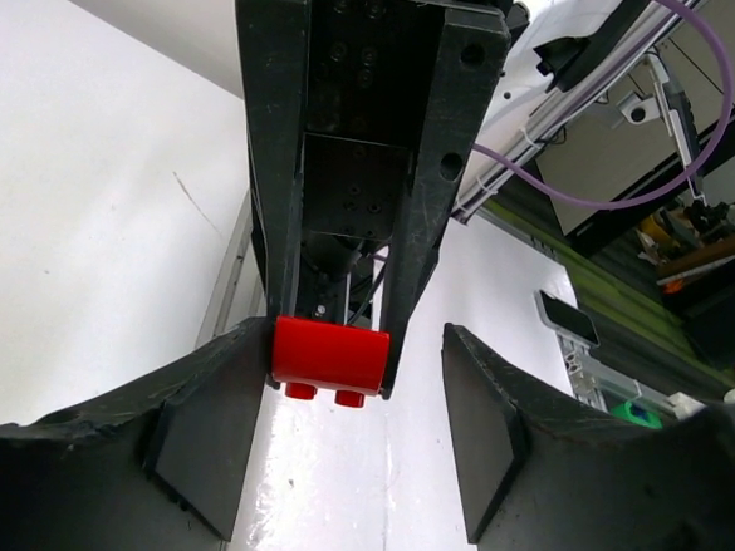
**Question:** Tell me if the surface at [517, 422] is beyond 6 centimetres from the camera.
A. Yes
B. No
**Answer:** A. Yes

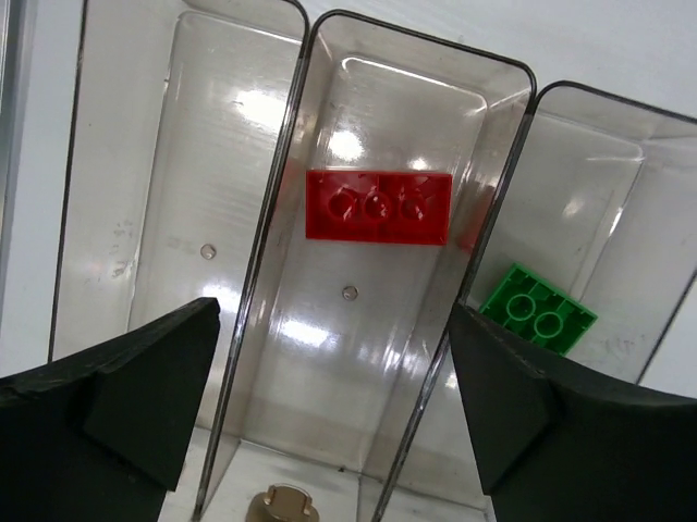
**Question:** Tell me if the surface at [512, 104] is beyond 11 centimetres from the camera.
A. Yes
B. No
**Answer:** A. Yes

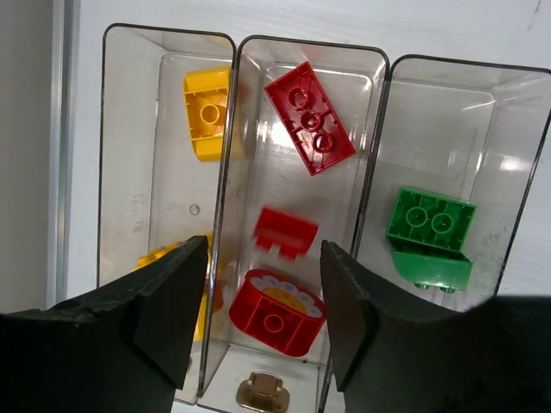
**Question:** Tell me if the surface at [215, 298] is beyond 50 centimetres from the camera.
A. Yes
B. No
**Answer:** B. No

